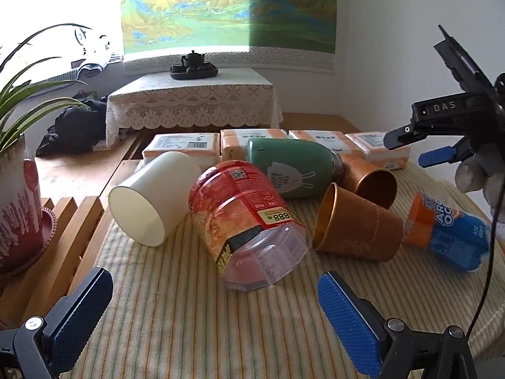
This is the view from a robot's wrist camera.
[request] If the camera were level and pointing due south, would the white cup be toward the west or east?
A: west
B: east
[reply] B: east
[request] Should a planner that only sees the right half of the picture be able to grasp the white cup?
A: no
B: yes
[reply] A: no
